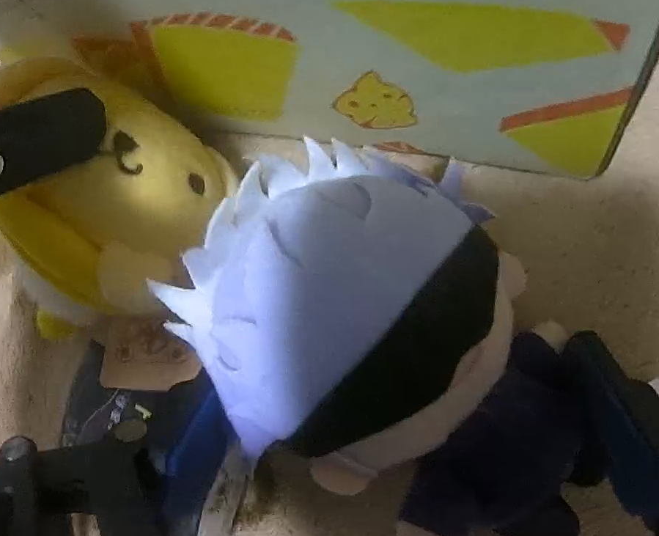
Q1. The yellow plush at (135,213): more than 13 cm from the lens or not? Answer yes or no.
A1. no

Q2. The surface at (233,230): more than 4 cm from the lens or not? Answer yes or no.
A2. yes

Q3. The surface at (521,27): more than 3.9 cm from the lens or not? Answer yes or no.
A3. yes

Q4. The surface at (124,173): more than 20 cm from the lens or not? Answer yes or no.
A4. no

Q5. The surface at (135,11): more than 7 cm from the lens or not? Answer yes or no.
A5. yes

